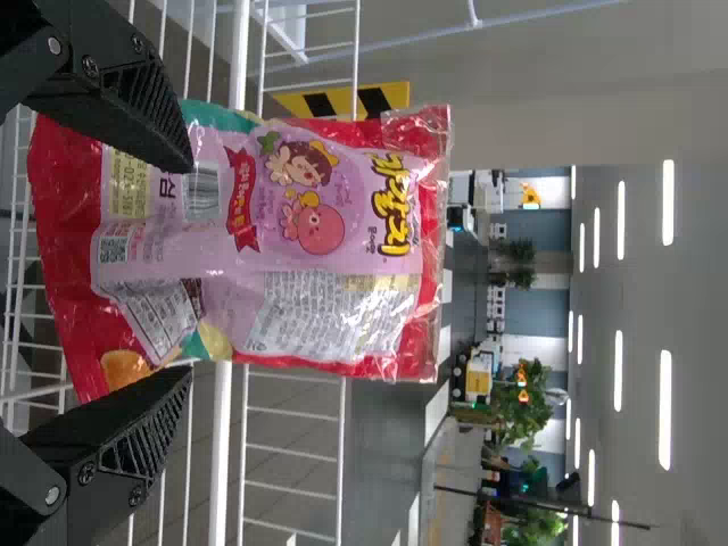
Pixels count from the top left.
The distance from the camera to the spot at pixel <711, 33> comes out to four feet.
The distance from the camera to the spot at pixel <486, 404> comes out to twenty-six feet.
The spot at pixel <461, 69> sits four feet from the camera.
